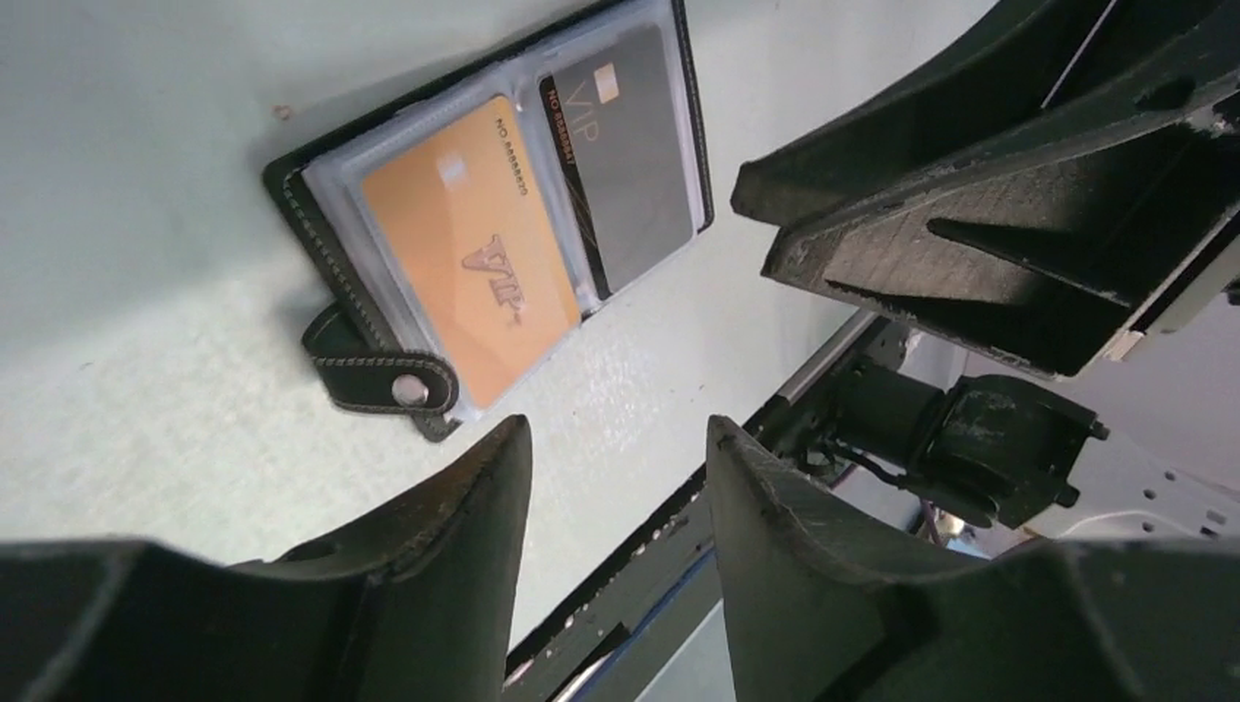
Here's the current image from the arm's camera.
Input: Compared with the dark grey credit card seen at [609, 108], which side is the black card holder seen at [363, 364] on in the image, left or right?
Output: Left.
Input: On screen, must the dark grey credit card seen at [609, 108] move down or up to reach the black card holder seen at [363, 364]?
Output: Down.
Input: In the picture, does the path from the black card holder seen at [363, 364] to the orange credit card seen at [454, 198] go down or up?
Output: Up.
